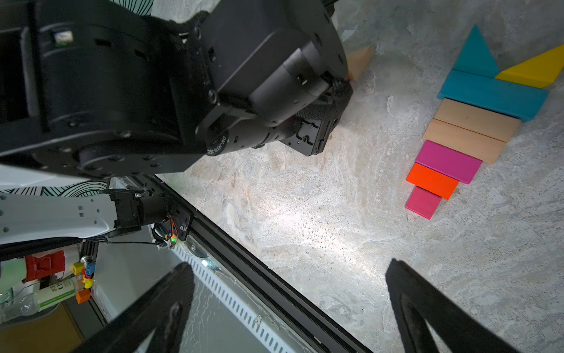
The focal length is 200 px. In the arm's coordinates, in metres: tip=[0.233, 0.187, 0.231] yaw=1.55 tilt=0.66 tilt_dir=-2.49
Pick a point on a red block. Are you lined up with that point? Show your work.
Red block: at (424, 201)
Spot straight below the gripper: (353, 216)
Gap right in the picture ≈ 0.086 m
Gap up in the picture ≈ 0.027 m
Picture right, in the arm's axes = (cos(yaw), sin(yaw)) = (cos(1.55), sin(1.55)) = (0.021, 1.000)
Picture up, in the arm's axes = (-sin(yaw), cos(yaw)) = (-1.000, 0.021)
Move = gap right × picture right + gap up × picture up = 0.086 × (0.021, 1.000) + 0.027 × (-1.000, 0.021) = (-0.025, 0.087) m
Target = tip + move = (0.233, 0.187) + (-0.025, 0.087) = (0.208, 0.274) m
Length of the move = √((-0.025)² + 0.087²) = 0.091 m
Lined up (within 0.02 m)? 0.091 ≥ 0.02, so no
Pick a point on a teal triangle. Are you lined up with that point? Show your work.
Teal triangle: at (474, 61)
Spot straight below the gripper: (353, 216)
Gap right in the picture ≈ 0.134 m
Gap up in the picture ≈ 0.175 m
Picture right, in the arm's axes = (cos(yaw), sin(yaw)) = (cos(1.55), sin(1.55)) = (0.021, 1.000)
Picture up, in the arm's axes = (-sin(yaw), cos(yaw)) = (-1.000, 0.021)
Move = gap right × picture right + gap up × picture up = 0.134 × (0.021, 1.000) + 0.175 × (-1.000, 0.021) = (-0.172, 0.138) m
Target = tip + move = (0.233, 0.187) + (-0.172, 0.138) = (0.061, 0.325) m
Length of the move = √((-0.172)² + 0.138²) = 0.221 m
Lined up (within 0.02 m)? 0.221 ≥ 0.02, so no
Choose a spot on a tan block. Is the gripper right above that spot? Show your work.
Tan block: at (496, 125)
Spot straight below the gripper: (353, 216)
Gap right in the picture ≈ 0.156 m
Gap up in the picture ≈ 0.108 m
Picture right, in the arm's axes = (cos(yaw), sin(yaw)) = (cos(1.55), sin(1.55)) = (0.021, 1.000)
Picture up, in the arm's axes = (-sin(yaw), cos(yaw)) = (-1.000, 0.021)
Move = gap right × picture right + gap up × picture up = 0.156 × (0.021, 1.000) + 0.108 × (-1.000, 0.021) = (-0.105, 0.158) m
Target = tip + move = (0.233, 0.187) + (-0.105, 0.158) = (0.128, 0.345) m
Length of the move = √((-0.105)² + 0.158²) = 0.190 m
Lined up (within 0.02 m)? 0.190 ≥ 0.02, so no
